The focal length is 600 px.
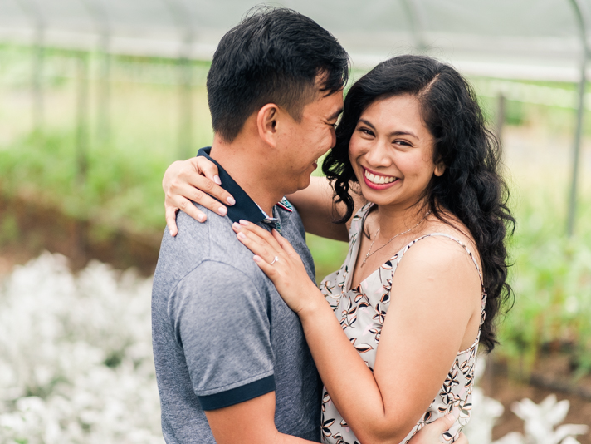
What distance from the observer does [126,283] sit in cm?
516

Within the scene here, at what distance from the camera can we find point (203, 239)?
1.49m

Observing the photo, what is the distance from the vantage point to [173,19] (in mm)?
6598

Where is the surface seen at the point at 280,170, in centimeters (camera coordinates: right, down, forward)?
(-4, -14, 166)

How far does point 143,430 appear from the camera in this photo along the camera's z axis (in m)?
2.93

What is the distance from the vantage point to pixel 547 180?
6496 millimetres

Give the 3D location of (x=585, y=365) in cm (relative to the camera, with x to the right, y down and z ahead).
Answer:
(199, 98, 411)

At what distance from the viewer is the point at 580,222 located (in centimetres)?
598

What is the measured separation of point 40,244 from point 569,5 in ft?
20.7

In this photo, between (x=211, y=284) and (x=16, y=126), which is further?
(x=16, y=126)

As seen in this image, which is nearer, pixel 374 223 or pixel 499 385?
pixel 374 223

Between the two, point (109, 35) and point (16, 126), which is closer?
point (109, 35)

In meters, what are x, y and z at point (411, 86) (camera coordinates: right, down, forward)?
(0.32, -0.38, 1.68)

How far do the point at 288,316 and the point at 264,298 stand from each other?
0.12 m

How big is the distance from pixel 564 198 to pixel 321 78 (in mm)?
5291

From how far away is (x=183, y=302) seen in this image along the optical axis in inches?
54.8

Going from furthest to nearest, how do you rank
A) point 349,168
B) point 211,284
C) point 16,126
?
point 16,126 > point 349,168 > point 211,284

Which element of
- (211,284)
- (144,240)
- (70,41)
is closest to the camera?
(211,284)

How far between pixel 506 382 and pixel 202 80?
18.8 feet

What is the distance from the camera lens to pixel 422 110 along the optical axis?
167 cm

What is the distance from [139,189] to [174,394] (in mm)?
6318

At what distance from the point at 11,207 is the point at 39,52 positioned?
93.9 inches

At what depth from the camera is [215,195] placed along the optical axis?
1.61 metres
